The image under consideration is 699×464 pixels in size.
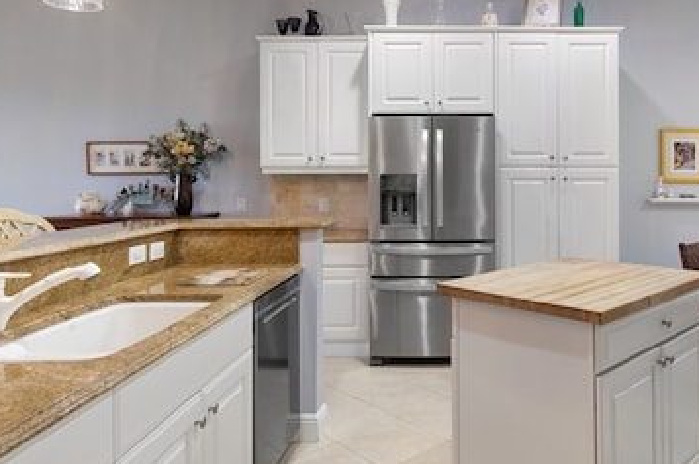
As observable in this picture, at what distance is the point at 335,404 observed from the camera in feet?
10.9

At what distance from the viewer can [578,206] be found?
3.60 metres

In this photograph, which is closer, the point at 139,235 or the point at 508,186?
the point at 139,235

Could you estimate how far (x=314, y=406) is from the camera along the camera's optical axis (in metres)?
2.88

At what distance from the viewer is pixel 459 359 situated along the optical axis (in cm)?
196

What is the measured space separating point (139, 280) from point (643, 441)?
2.16 m

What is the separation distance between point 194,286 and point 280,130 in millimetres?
2159

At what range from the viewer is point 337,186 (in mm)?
4556

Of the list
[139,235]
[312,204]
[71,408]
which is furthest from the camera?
[312,204]

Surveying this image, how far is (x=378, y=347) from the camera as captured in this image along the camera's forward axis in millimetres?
3871

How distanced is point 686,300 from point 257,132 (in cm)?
373

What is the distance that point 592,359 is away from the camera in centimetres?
152

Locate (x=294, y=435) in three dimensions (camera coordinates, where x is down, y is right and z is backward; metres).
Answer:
(1.02, -0.24, -2.86)

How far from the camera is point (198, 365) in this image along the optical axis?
1785mm

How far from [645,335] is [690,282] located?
1.14 ft

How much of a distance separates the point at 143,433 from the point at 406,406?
1965mm

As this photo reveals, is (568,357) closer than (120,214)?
Yes

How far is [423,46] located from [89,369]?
10.1ft

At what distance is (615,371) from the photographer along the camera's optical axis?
61.7 inches

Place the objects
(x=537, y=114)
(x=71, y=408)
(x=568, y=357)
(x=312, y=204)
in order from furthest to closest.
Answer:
(x=312, y=204), (x=537, y=114), (x=568, y=357), (x=71, y=408)

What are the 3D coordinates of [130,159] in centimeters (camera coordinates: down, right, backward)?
(-67, -183, -494)

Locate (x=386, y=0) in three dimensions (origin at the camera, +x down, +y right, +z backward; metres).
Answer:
(-1.77, 0.30, -3.79)

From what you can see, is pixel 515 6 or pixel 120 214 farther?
pixel 120 214
